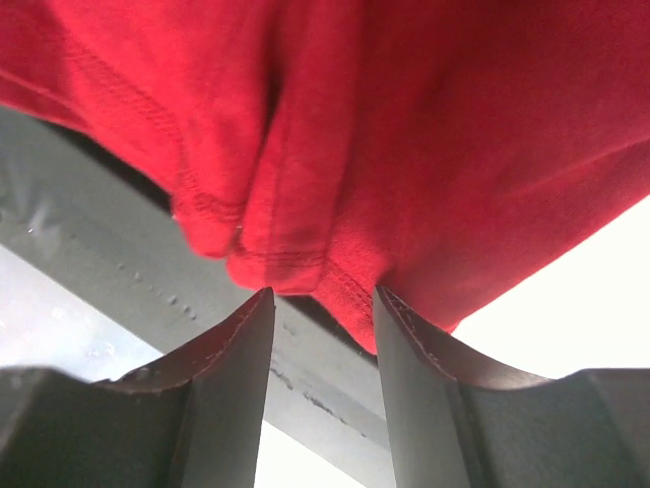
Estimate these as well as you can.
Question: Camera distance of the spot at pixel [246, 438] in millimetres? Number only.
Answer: 98

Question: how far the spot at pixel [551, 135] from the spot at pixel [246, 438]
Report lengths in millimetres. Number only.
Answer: 116

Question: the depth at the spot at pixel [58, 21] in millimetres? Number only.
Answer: 126

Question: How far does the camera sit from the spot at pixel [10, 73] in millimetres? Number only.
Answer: 132

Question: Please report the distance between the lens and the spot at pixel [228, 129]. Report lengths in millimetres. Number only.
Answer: 132

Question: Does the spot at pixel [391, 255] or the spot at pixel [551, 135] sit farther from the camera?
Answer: spot at pixel [391, 255]

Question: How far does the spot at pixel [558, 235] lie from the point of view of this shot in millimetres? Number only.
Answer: 124

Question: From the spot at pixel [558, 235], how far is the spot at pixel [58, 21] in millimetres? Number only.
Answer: 176

